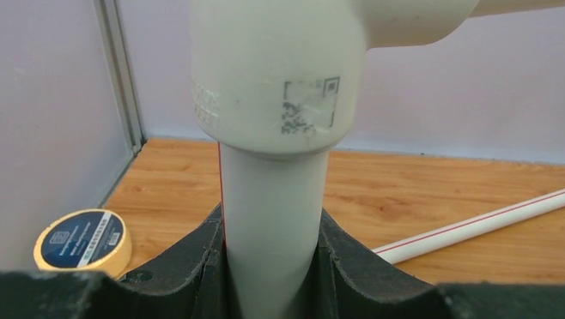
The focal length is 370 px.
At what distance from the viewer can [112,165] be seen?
671 millimetres

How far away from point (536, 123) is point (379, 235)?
15.57 inches

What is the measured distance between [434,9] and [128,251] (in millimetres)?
485

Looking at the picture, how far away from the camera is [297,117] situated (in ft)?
0.210

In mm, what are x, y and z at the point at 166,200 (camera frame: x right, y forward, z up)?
(-182, 574, -64)

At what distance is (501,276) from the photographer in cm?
47.6

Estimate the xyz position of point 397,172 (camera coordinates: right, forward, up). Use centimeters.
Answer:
(20.0, 65.1, -2.3)

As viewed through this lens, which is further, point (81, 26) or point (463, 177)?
point (463, 177)

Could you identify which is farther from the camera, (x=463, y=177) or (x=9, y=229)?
(x=463, y=177)

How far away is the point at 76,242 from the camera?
1.460 ft

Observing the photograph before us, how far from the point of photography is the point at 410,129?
2.302ft

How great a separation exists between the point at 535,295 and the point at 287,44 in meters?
0.045

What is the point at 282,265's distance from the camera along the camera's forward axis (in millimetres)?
91

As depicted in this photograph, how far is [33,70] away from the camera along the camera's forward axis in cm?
46.4

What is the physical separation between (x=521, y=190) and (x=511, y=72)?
0.657ft

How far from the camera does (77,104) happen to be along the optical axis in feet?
1.836

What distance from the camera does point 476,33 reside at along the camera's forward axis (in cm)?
60.0

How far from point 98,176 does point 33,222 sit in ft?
0.523

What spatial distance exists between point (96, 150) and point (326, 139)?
2.104 feet

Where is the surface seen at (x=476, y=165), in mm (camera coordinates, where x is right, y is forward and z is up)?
(354, 680, -10)

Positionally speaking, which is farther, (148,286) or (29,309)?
(148,286)

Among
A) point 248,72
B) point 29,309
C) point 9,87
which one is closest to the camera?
point 29,309

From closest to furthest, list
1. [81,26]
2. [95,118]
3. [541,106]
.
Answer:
[81,26] → [95,118] → [541,106]
